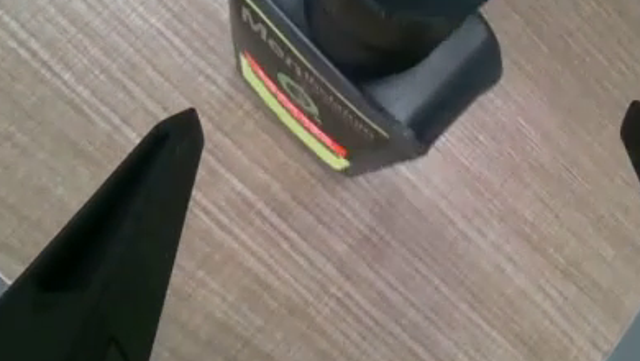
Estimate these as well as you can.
The camera sees the spot at pixel (570,138) at a depth of 22.8 centimetres.
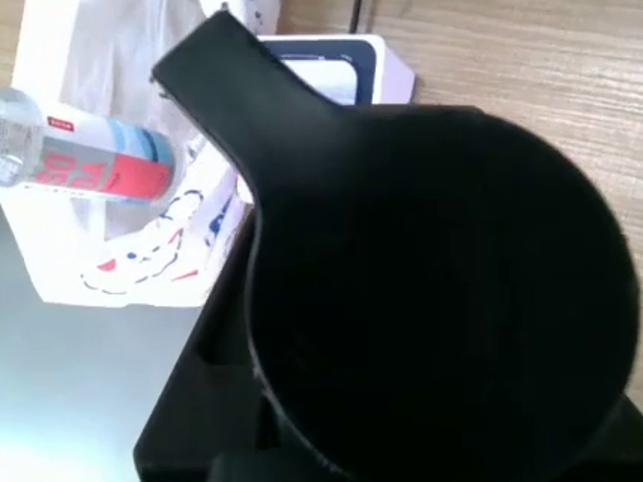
The camera sees the spot at pixel (65,478) at a depth of 141.7 centimetres.
